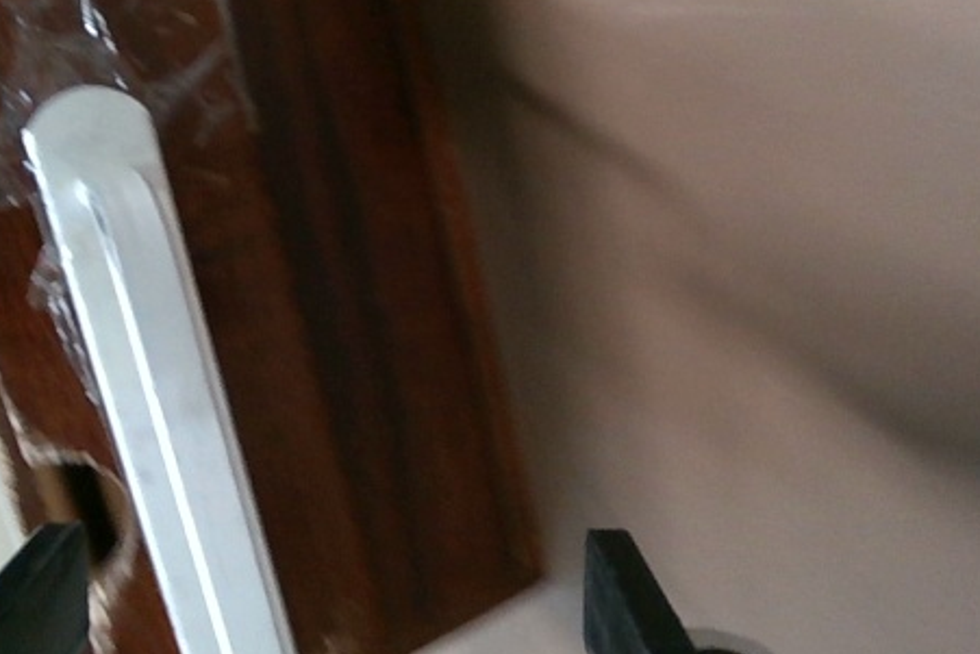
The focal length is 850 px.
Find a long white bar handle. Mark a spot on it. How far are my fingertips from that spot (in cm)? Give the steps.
Where the fingertips would meet: pixel (328, 497), depth ~ 16.3 cm
Long white bar handle: pixel (157, 390), depth ~ 20.3 cm
Forward = object depth - fingertip depth = 20.3 - 16.3 = 4.0 cm
Right of the fingertips ~ -4.4 cm
Down from the fingertips ~ -1.3 cm
Straight-line distance = sqrt(forward**2 + right**2 + down**2) = sqrt(4.0**2 + (-4.4)**2 + (-1.3)**2) = 6.1 cm
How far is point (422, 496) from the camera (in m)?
0.397
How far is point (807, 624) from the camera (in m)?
0.264
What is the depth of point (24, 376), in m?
0.216
